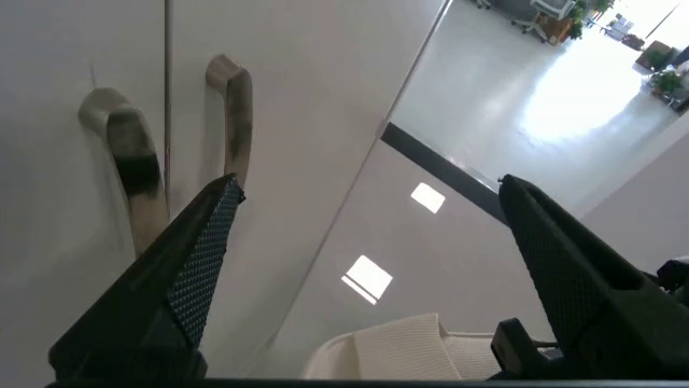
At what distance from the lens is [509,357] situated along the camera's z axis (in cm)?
26.2

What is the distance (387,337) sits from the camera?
0.282 meters

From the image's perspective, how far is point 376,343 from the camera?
280 mm

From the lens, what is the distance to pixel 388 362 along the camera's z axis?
260mm

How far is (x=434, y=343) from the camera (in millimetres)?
274

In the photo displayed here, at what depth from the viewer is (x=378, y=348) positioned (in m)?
0.275

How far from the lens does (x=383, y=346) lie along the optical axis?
0.275 metres
